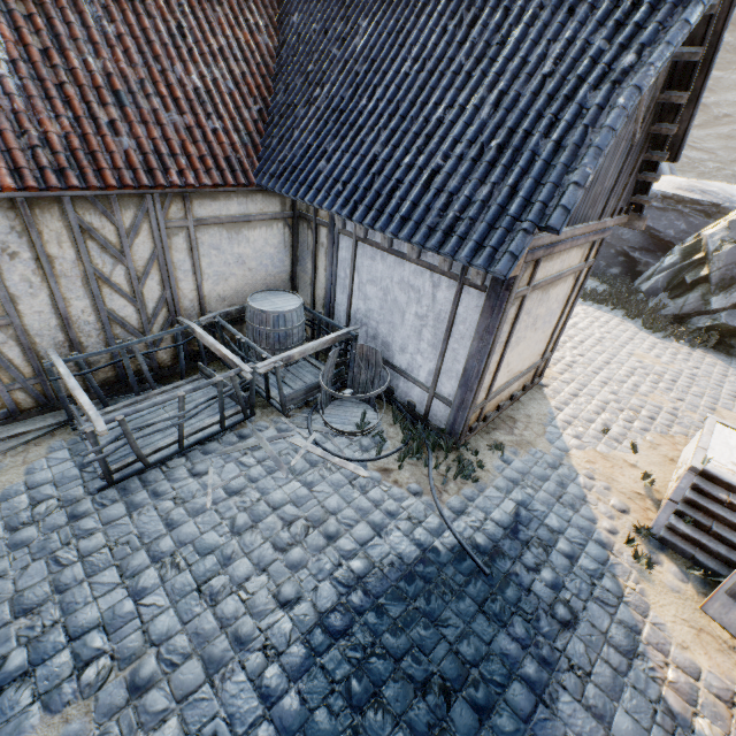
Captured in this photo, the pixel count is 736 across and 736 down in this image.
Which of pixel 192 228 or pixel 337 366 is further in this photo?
pixel 337 366

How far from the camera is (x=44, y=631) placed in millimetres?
3197

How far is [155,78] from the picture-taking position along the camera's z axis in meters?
5.07

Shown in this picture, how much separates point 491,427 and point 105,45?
25.2 ft

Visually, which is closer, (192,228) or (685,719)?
(685,719)

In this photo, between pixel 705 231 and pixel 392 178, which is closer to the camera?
pixel 392 178

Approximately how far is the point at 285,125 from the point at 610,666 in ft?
25.3

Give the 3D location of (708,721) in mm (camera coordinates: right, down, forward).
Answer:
(2966, 3076, 3201)

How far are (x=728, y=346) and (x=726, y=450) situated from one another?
21.1ft

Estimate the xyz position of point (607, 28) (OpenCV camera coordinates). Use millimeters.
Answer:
(2227, -3156, 3418)

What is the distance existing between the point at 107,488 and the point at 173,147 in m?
4.46

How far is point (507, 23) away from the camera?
4.02 m

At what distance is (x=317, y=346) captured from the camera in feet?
18.4

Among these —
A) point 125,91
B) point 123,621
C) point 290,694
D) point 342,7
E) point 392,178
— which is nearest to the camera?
point 290,694

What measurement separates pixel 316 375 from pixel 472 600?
160 inches

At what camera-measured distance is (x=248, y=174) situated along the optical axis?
5.54 metres

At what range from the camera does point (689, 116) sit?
4.73m

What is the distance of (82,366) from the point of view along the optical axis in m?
4.86

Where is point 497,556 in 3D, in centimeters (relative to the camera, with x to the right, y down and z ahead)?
(149, 217, 424)

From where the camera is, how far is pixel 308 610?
357 cm

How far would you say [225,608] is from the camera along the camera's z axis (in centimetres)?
350

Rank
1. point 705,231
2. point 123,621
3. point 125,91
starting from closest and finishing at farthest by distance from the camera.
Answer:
point 123,621, point 125,91, point 705,231

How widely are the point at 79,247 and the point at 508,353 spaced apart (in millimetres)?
5810
